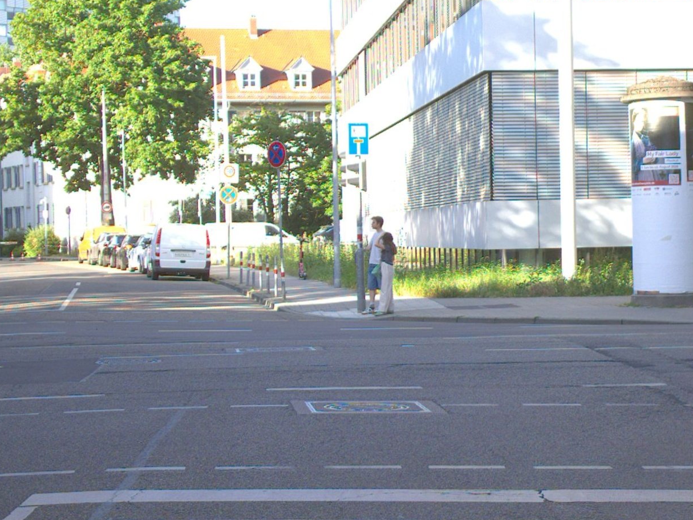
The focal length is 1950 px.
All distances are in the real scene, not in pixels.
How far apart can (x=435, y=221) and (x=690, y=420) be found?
4547cm

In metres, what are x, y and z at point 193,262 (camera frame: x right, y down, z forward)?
(-4.92, 0.09, 63.05)

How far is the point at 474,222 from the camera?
52.4m

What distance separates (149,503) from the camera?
11224 mm

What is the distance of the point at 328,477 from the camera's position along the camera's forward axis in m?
12.2

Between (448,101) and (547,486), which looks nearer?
(547,486)

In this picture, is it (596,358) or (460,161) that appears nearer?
(596,358)

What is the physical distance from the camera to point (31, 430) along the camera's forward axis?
51.3 feet

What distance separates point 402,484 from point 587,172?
31609 millimetres

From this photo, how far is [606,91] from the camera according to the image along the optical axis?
47.1m

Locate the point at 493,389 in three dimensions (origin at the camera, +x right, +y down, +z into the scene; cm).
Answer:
(140, 122, 1860)

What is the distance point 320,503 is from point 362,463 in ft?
6.26

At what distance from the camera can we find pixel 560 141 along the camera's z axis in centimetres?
4702

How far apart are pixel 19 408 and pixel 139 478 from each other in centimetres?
533

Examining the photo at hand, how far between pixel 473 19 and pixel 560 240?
9733 mm

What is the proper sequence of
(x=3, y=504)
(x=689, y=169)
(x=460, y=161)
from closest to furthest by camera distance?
(x=3, y=504) → (x=689, y=169) → (x=460, y=161)

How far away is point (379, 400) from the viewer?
1737 cm

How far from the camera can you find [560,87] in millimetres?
46987

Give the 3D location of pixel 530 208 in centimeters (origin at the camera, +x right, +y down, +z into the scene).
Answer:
(441, -123, 4684)

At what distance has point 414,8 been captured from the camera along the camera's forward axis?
6656cm

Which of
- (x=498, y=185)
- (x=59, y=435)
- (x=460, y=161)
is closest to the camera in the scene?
(x=59, y=435)

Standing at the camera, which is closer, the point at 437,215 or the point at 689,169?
the point at 689,169

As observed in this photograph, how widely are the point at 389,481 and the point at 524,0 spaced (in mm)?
35598
